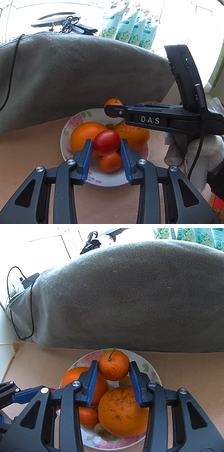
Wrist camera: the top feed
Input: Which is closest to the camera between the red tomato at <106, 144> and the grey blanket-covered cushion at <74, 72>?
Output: red tomato
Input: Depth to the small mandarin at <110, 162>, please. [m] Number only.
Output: 0.157
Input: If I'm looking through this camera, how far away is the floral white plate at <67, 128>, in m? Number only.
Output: 0.195
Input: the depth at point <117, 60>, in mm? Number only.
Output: 196
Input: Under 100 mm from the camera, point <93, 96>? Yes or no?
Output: No
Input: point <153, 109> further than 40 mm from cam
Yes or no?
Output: Yes
